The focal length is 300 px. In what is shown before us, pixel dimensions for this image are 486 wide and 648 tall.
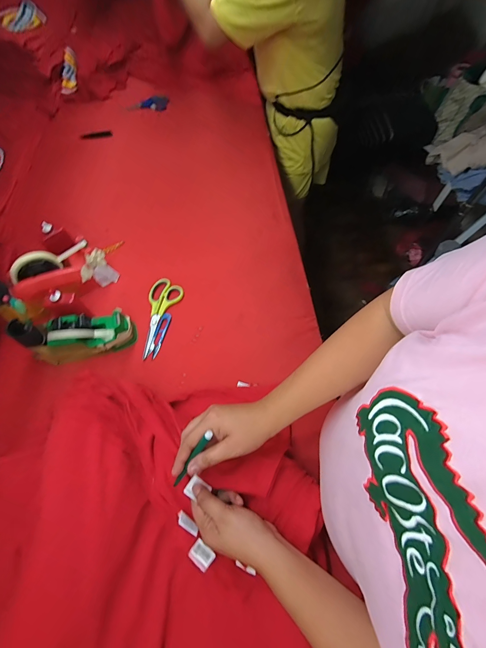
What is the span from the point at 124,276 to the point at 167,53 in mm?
818

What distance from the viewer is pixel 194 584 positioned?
1.428 feet

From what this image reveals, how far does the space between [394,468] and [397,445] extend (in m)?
0.018

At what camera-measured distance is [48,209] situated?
80.5 cm

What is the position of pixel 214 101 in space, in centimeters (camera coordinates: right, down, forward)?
(-9.8, -76.9, 102.2)

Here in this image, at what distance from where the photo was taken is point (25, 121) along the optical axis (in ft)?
2.912

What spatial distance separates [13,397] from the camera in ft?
1.908

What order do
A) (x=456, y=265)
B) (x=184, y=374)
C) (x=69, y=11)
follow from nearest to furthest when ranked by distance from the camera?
(x=456, y=265) < (x=184, y=374) < (x=69, y=11)

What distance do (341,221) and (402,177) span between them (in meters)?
0.371

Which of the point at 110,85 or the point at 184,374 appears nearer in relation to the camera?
the point at 184,374

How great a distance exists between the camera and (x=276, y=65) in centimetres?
85.6

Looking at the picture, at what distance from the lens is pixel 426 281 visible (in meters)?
0.302

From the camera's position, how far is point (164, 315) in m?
0.650

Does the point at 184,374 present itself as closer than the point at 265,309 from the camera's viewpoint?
Yes

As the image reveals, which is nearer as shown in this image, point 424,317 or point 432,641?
point 432,641

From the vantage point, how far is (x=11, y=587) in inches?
15.52

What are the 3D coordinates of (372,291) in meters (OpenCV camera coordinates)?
(0.724, -0.183, 1.652)

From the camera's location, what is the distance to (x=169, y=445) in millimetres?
469

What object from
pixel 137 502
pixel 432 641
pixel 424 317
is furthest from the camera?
pixel 137 502

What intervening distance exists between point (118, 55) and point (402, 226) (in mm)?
1536

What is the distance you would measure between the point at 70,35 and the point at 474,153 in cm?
144.9

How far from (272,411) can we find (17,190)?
2.900 ft

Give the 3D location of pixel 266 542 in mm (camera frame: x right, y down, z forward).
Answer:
(29, 275, 373)
